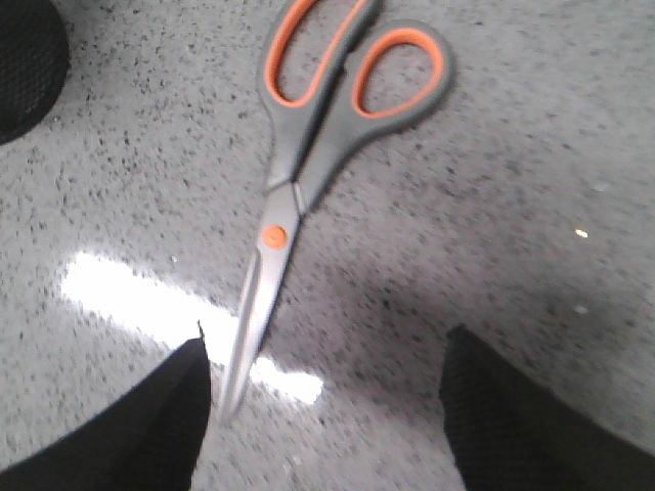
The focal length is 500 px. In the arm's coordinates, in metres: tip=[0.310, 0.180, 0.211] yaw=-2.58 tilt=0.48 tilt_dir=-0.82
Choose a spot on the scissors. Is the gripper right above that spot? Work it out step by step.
Scissors: pixel (321, 127)
Spot straight below the gripper: (355, 333)
Offset right in the image: about -0.011 m
Offset up in the image: about 0.087 m
Image right, in the arm's axes = (cos(yaw), sin(yaw)) = (cos(-2.58), sin(-2.58)) = (-0.846, -0.533)
Image up, in the arm's axes = (-sin(yaw), cos(yaw)) = (0.533, -0.846)
Move = offset right * image right + offset up * image up = -0.011 * (-0.846, -0.533) + 0.087 * (0.533, -0.846) = (0.056, -0.068) m
New position = tip + move = (0.310, 0.180) + (0.056, -0.068) = (0.366, 0.112) m
Distance to move = sqrt(0.056^2 + (-0.068)^2) = 0.088 m
Lined up (within 0.02 m)? 0.088 >= 0.02, so no
